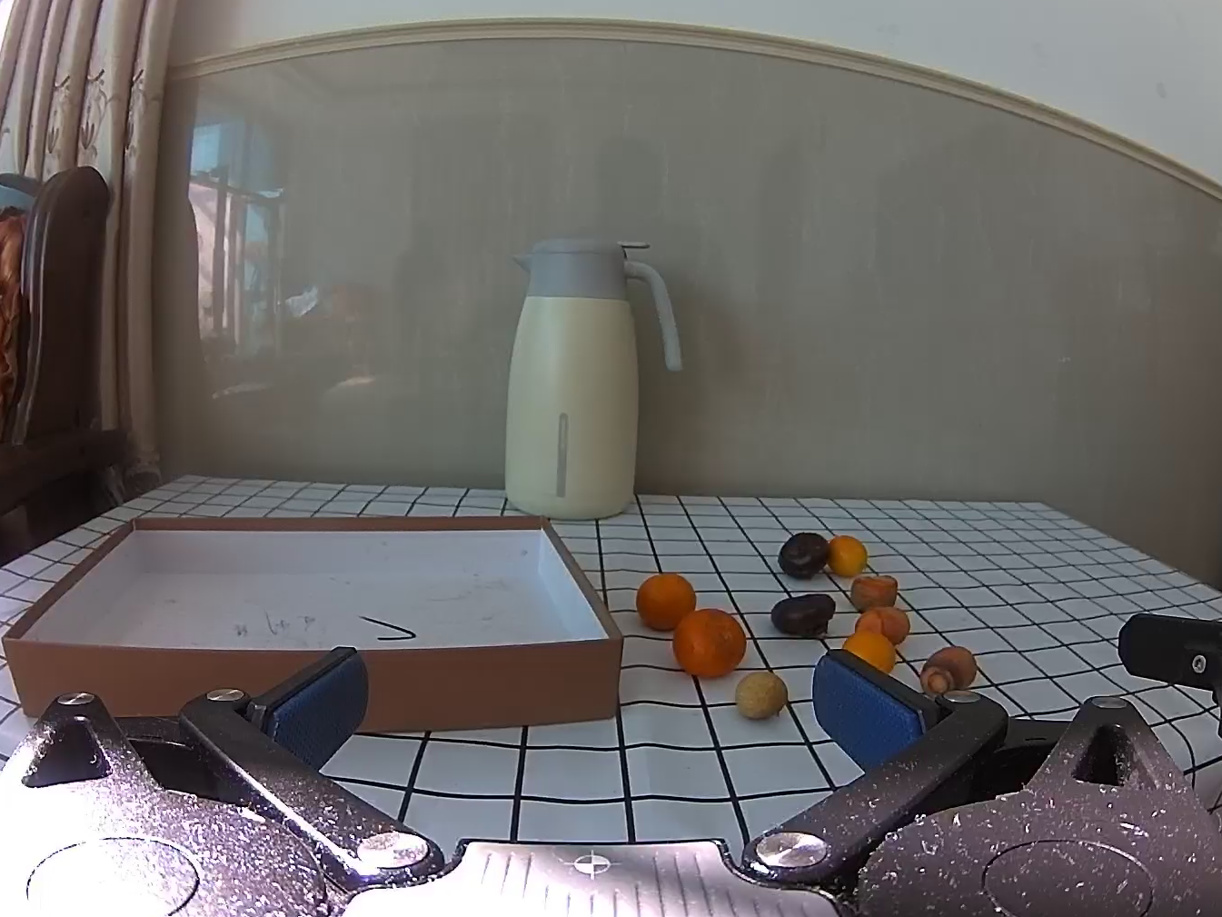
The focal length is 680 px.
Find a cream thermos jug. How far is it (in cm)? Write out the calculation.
Pixel: (575, 361)
Edge pixels: (587, 518), (602, 241)
Apparent size = √((602 - 587)² + (518 - 241)²) = 277 px
Real size ≈ 27.2 cm
Depth = focal length · real size / apparent size = 680 · 27.2 / 277 = 66.8 cm
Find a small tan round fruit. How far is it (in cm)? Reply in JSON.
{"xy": [762, 693], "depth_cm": 33.2}
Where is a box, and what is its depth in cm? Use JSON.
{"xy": [474, 623], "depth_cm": 43.5}
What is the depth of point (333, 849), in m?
0.060
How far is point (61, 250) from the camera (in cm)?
58.4
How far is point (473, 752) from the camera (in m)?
0.303
